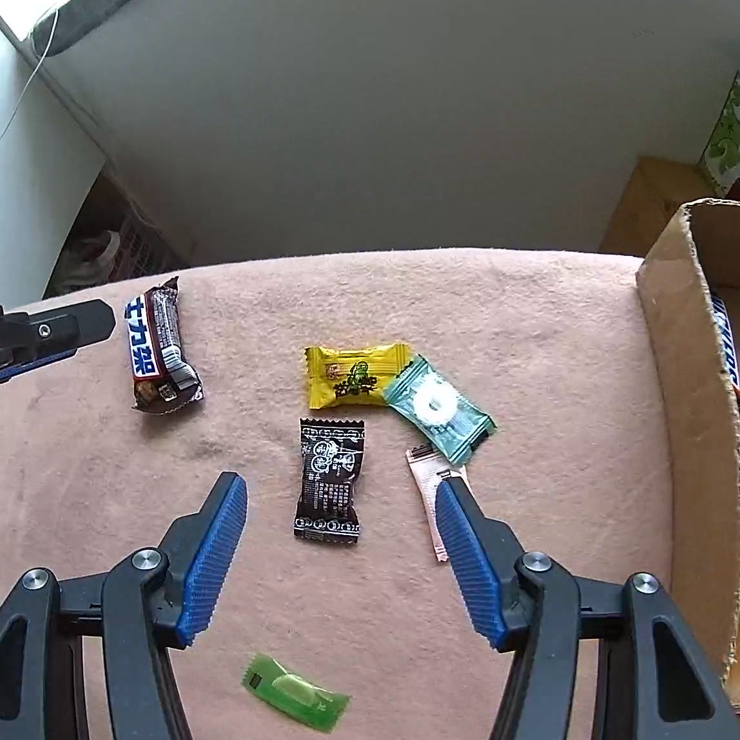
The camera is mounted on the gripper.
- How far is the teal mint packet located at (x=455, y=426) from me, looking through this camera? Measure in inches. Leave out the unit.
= 6.2
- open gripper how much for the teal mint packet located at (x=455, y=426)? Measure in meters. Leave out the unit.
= 0.023
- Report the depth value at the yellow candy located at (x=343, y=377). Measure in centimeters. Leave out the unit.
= 17.1
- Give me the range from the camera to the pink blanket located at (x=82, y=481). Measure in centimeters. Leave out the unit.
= 19.8
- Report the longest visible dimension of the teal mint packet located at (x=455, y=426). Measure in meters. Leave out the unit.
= 0.046
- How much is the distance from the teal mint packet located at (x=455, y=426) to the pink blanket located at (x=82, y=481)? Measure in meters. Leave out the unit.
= 0.210
